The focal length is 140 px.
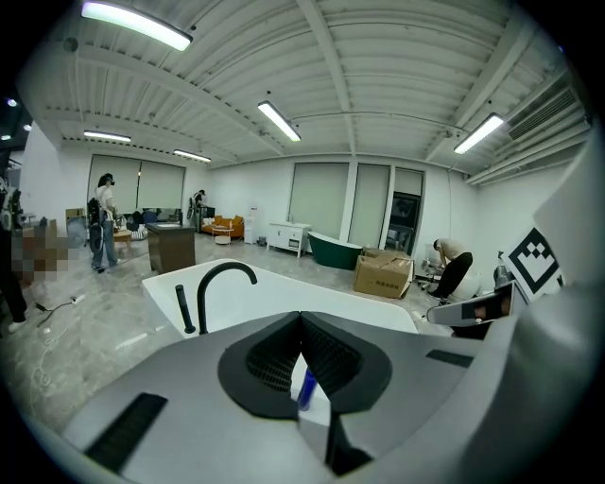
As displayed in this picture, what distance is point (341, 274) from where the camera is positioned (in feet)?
8.744

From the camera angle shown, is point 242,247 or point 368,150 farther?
point 242,247

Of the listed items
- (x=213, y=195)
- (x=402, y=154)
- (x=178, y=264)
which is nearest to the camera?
(x=178, y=264)

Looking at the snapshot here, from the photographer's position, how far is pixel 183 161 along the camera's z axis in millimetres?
4177

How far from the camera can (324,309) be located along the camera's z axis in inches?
34.16

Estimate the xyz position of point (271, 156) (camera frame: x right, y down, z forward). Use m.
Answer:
(-0.786, -2.598, 3.769)

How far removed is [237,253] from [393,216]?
3813 millimetres

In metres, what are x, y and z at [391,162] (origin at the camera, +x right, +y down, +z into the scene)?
(2.193, -1.950, 2.741)

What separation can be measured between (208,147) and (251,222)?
2.698 meters

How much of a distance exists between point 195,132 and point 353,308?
4.623 m

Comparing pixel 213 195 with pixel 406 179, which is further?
pixel 213 195

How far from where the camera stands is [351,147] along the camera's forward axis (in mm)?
2669

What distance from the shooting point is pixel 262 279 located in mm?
1031

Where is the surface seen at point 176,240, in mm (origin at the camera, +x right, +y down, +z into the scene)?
(-1457, -50, 1401)

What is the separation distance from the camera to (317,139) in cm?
286.7

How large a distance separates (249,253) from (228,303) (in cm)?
231.5

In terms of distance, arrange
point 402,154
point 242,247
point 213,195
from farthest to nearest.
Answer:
point 213,195 > point 242,247 > point 402,154

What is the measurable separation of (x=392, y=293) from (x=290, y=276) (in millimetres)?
1624

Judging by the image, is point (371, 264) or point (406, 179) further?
point (406, 179)

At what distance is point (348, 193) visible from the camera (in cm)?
327.0

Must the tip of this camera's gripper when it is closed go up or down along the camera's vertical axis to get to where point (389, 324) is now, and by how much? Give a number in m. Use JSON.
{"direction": "down", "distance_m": 0.425}

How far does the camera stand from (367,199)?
126.22 inches

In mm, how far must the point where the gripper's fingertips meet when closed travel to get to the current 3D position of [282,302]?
937

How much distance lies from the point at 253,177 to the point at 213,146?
161.0cm

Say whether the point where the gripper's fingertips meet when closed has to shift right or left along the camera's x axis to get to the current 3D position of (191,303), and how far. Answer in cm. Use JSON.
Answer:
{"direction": "left", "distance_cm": 75.9}

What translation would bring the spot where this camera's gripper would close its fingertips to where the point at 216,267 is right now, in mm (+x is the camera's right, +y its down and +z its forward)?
(-237, 12, 258)

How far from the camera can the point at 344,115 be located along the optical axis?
169.1 centimetres
